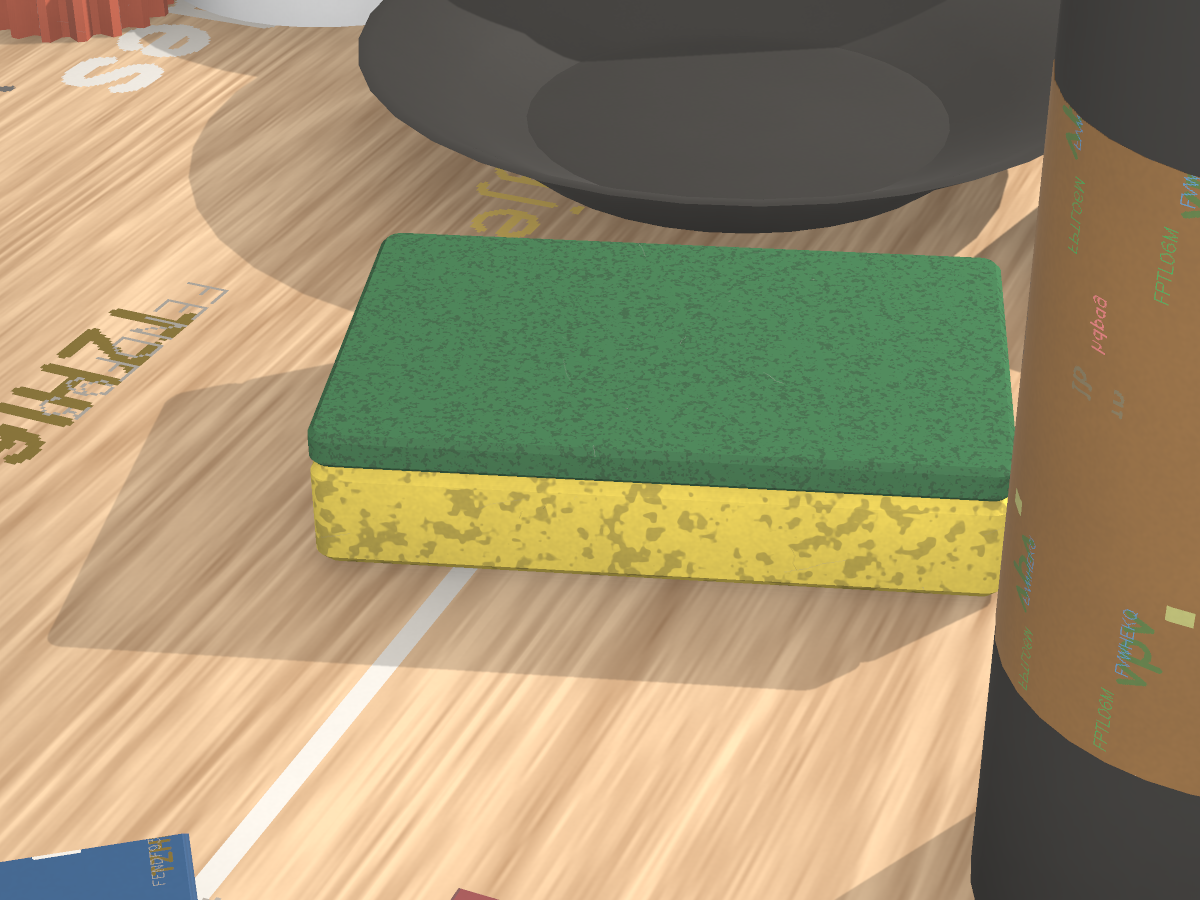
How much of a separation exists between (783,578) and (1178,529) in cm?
12.2

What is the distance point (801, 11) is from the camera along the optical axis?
559mm

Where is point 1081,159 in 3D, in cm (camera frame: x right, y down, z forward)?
(5.0, -3.0, 24.8)

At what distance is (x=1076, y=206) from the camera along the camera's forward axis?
0.822 ft

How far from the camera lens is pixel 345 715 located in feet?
1.137

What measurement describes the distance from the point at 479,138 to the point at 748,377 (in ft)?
0.423

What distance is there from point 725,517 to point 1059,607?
10.0 cm

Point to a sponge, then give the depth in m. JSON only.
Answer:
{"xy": [671, 414], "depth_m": 0.371}

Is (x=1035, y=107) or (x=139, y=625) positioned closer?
(x=139, y=625)

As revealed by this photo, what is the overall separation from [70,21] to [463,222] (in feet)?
0.459

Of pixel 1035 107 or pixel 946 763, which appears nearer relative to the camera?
pixel 946 763

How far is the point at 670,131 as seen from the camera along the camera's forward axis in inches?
20.12

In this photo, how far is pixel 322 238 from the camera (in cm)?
47.7

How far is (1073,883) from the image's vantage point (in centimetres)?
28.6

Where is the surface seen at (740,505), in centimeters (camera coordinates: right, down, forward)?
(2.2, 0.9, 36.4)

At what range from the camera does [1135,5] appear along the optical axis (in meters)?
0.233

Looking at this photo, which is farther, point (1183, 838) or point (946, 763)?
point (946, 763)

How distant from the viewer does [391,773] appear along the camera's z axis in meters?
0.335
